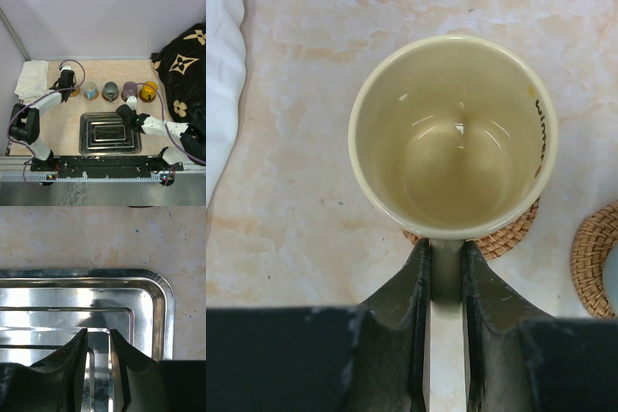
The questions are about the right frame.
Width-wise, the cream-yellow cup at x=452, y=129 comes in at 71 mm.
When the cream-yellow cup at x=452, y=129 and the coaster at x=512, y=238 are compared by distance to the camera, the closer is the cream-yellow cup.
